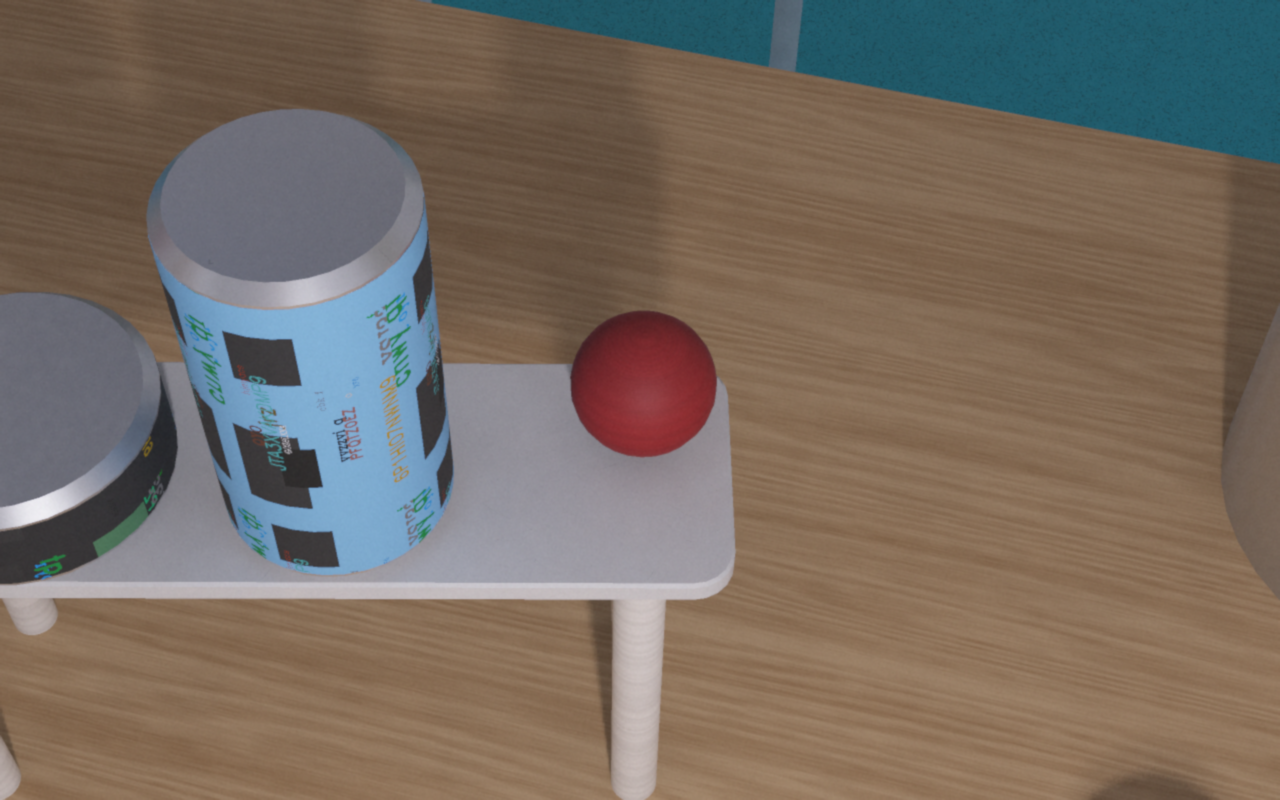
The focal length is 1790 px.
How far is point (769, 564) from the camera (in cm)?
67.4
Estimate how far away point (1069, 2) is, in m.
2.13
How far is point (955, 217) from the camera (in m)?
0.79
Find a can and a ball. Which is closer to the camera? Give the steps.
Can: at (309, 335), depth ≈ 42.0 cm
Ball: at (643, 383), depth ≈ 50.1 cm
Depths: 42.0 < 50.1
Closer: can
